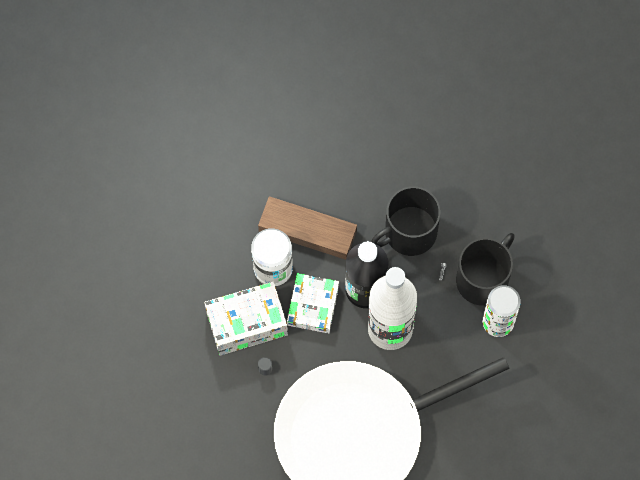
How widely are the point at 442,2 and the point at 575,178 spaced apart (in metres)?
0.398

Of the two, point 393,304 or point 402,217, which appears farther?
point 402,217

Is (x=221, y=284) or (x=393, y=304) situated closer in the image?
(x=393, y=304)

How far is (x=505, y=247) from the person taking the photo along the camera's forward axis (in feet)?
11.587

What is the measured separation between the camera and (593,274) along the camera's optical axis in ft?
11.875

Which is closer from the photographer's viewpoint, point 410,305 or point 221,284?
point 410,305

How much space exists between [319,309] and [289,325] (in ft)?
0.197

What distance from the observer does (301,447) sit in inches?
138.87

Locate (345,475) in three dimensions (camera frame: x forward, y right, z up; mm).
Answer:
(3512, 42, -387)

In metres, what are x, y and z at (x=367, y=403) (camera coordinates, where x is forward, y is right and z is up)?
(3.549, 0.079, -0.271)

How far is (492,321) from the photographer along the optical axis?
3.510 m

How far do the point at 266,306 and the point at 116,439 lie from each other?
332 mm

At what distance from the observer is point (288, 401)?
11.546ft

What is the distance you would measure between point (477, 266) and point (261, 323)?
0.386 m

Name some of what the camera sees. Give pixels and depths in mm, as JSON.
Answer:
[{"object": "can", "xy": [272, 256], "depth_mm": 3504}]

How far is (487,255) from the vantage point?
11.865 feet

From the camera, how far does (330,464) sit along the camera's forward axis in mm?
3518

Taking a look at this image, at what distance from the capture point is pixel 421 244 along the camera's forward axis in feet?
11.740
